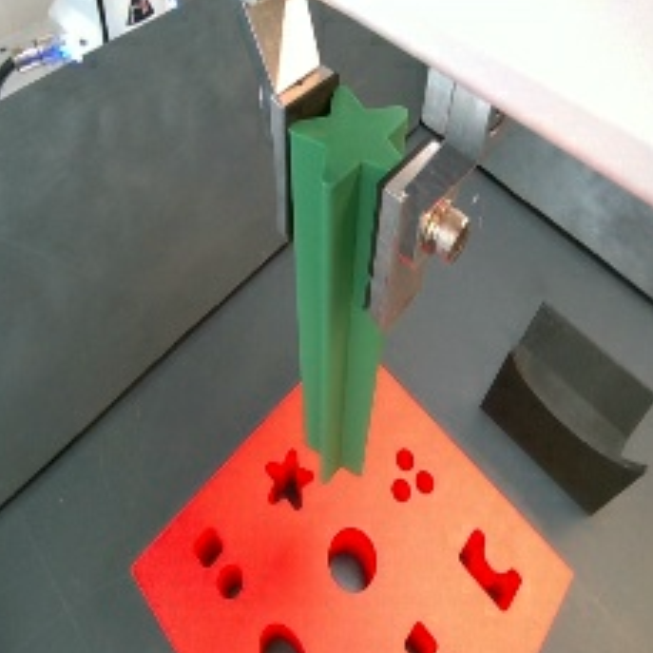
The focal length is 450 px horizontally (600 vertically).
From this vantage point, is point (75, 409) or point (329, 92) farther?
point (75, 409)

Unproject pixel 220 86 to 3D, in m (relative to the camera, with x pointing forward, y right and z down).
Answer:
(0.457, -0.108, -0.183)

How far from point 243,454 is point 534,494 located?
0.26 metres

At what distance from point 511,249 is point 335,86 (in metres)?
0.46

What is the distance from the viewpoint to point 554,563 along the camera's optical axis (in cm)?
33.1

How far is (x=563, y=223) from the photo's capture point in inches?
22.03

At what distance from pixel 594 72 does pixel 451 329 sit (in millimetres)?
424

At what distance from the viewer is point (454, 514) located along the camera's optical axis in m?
0.34

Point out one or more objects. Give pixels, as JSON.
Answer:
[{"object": "red block", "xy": [357, 591]}]

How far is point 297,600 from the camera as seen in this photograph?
307 mm

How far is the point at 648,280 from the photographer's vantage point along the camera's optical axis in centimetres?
51.5

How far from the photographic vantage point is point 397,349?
1.534ft

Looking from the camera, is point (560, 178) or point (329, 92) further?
point (560, 178)

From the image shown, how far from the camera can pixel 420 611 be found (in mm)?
310

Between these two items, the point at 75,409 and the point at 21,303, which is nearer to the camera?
the point at 21,303

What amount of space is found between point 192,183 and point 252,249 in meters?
0.08

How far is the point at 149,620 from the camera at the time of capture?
1.112 ft

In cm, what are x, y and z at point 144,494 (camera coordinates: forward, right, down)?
(38.3, -16.0, 11.1)
